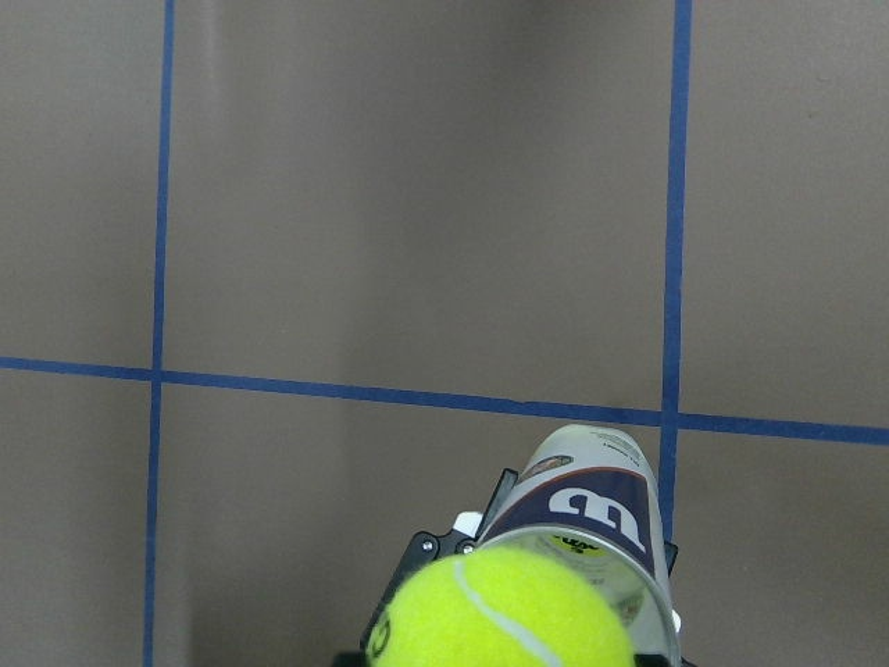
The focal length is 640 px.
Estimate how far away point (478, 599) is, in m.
0.122
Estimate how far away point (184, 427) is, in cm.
51.9
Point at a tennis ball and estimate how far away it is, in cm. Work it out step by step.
Position in the image: (497, 605)
Edges: (388, 606), (609, 606)
Size in pixels = 609 - 388 = 221 px
Physical size ≈ 4.4 cm
Distance = focal length * physical size / size in pixels = 640 * 4.4 / 221 = 12.7 cm
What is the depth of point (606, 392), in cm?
41.5
